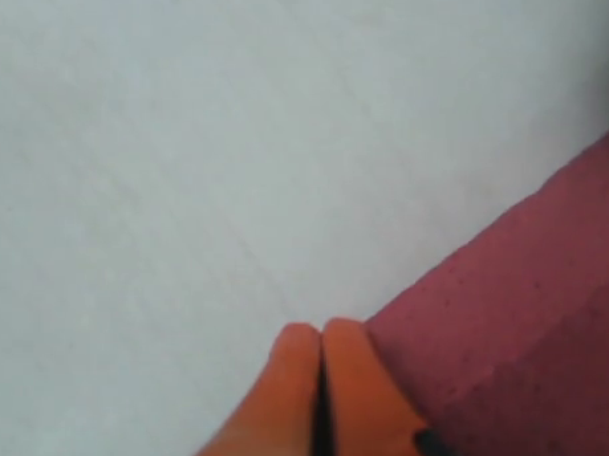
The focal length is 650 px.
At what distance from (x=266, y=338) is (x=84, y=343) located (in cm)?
3.9

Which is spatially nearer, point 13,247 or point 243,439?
point 243,439

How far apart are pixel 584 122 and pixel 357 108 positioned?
4.9cm

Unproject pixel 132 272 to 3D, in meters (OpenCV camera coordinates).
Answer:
(-0.037, 0.009, 0.142)

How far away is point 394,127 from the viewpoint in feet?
0.452

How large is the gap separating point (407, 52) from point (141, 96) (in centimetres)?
5.6

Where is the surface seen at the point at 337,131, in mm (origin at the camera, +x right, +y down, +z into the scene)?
(7, -20, 137)

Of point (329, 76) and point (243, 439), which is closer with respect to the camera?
point (243, 439)

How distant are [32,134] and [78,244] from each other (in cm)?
2.4

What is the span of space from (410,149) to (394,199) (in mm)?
11

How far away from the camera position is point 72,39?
0.132 metres

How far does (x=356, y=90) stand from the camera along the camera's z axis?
136mm

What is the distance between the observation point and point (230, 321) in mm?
146

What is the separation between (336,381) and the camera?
94mm

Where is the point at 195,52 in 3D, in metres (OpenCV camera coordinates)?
(-0.022, -0.036, 0.133)

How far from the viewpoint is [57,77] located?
0.133 metres

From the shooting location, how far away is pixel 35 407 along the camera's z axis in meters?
0.148

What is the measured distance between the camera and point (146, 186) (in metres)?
0.138

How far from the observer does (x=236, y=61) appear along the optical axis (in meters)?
0.134
